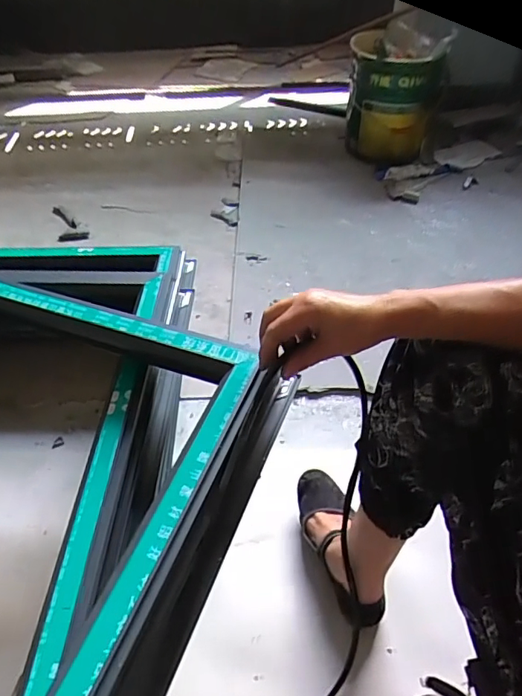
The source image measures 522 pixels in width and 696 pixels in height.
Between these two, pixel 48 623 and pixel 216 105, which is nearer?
pixel 48 623

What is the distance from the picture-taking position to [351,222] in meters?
1.44

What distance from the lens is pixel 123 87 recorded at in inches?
86.91

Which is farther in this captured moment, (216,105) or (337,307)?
(216,105)

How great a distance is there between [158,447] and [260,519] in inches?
13.05

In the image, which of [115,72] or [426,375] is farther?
[115,72]

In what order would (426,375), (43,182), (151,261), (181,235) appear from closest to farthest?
(426,375), (151,261), (181,235), (43,182)

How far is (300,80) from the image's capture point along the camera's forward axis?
81.62 inches

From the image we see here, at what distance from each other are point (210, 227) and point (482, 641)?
1.26 metres

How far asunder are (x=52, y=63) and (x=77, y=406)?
2018 mm

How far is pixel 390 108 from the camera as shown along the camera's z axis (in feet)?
4.78

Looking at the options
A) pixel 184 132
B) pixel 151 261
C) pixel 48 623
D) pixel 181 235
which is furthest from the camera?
pixel 184 132

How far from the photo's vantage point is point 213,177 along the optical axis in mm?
1692

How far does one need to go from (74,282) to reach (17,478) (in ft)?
1.53

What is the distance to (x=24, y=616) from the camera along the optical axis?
80.6 cm

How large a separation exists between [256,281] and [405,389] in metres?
0.83

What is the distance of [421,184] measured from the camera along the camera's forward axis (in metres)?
1.57

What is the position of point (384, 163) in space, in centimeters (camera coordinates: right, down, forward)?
(39.8, -59.1, 161.9)

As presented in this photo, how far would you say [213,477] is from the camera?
464 millimetres

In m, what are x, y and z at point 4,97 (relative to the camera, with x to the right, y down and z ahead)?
(-1.166, -1.135, 2.288)

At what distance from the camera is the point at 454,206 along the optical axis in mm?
1482

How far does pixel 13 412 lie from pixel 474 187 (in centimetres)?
143.1

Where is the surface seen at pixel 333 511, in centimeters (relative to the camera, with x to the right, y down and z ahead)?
(12.1, 27.4, 84.2)
